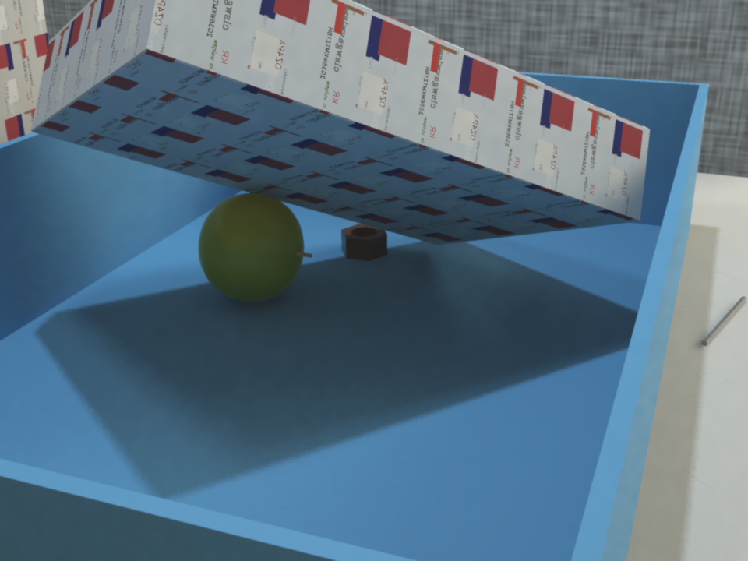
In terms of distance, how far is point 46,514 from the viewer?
0.836 ft

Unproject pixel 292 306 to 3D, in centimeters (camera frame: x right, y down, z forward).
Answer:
(-5.5, 1.8, 62.9)

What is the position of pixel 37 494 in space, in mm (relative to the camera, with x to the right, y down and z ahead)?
(-92, 58, 253)

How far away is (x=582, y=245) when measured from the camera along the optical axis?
2.384 feet

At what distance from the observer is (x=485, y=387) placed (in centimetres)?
52.8

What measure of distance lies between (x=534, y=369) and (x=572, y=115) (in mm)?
148

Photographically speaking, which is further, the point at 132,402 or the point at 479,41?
the point at 479,41

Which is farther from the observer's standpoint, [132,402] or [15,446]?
[132,402]

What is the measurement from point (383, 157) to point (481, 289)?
0.610 feet

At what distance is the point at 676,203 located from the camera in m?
0.46

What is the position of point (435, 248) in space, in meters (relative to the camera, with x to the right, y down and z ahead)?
(0.048, -0.025, 0.723)

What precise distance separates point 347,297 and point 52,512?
39.8 centimetres

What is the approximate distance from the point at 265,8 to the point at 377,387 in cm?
21.9

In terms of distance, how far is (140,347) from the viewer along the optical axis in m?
0.58

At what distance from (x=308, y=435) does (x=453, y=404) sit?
3.28 inches

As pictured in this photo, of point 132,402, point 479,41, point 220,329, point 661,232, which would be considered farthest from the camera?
point 479,41

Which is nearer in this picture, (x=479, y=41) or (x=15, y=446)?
(x=15, y=446)

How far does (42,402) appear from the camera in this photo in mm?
517

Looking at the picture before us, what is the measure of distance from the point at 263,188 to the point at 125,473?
227 mm

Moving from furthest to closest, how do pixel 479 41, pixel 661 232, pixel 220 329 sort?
pixel 479 41
pixel 220 329
pixel 661 232

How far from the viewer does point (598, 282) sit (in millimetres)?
662

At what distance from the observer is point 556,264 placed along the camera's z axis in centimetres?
69.3

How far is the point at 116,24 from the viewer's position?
438 millimetres
